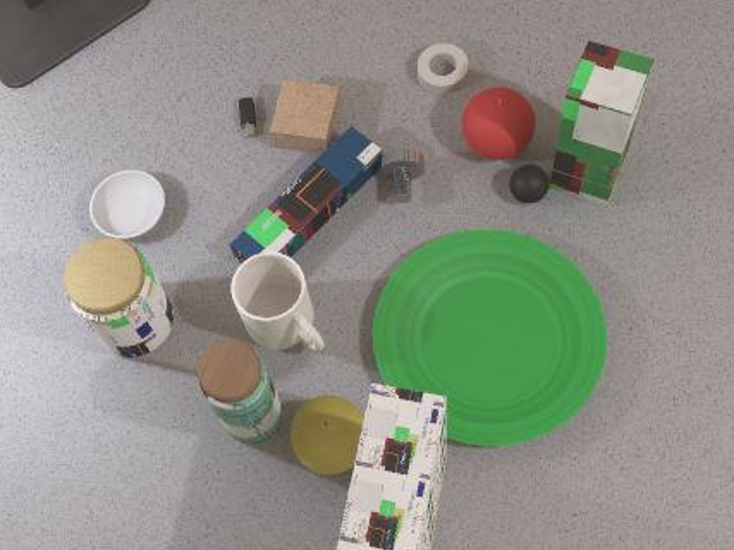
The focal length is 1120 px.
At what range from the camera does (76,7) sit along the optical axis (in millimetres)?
1382

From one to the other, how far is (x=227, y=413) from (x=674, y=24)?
701mm

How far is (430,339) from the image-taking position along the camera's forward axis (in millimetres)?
1180

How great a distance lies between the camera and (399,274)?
3.923 ft

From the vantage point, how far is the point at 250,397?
3.386 feet

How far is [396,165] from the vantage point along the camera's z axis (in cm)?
123.0

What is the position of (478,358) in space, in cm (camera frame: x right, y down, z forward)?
(11.5, 8.6, 116.8)

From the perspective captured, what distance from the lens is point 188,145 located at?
1300mm

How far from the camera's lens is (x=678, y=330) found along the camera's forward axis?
1172 millimetres

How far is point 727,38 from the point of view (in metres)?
1.310

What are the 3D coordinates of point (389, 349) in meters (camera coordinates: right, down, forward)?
(0.023, 0.077, 1.166)

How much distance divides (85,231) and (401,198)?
36.4cm

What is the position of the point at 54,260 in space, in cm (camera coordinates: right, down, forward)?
(-35.5, -1.6, 125.0)

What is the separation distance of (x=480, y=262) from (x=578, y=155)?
15.1 centimetres

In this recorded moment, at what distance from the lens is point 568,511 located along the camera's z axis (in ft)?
3.624
